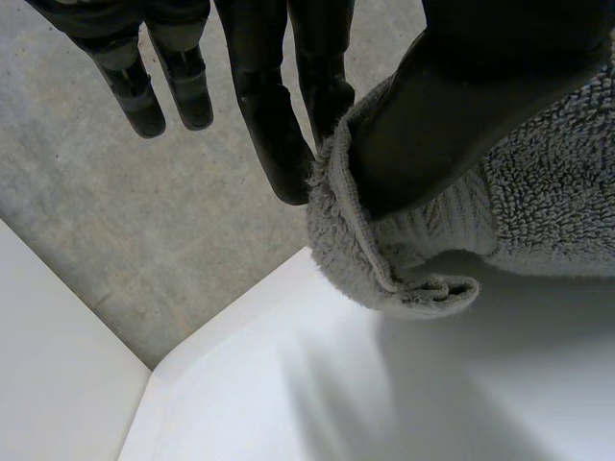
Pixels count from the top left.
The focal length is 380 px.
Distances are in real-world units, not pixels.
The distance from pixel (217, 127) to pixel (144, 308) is 32.0 centimetres.
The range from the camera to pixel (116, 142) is 57.3 centimetres.
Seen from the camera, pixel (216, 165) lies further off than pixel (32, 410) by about 22.9 centimetres.
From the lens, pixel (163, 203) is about 60.0 centimetres away.
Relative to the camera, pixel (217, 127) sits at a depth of 59.9 centimetres.
